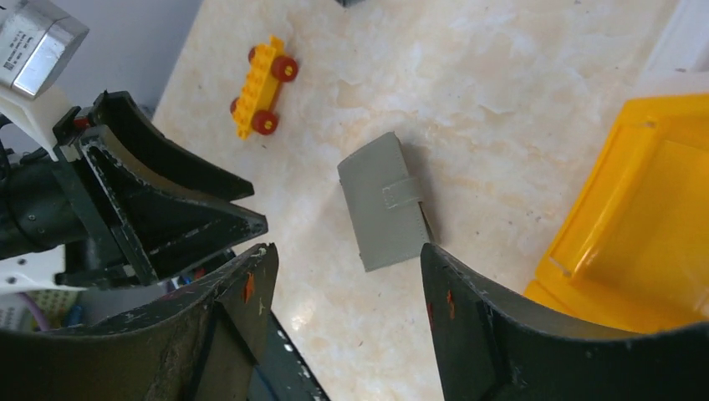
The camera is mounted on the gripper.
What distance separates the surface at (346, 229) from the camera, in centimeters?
approx. 35.8 centimeters
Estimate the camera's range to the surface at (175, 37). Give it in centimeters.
approx. 57.9 centimeters
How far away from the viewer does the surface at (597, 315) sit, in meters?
approx. 0.178 meters
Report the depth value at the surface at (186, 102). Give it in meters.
approx. 0.534 meters
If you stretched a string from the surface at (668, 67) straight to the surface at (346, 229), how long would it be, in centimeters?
approx. 26.2 centimeters
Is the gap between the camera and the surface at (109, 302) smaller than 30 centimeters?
no
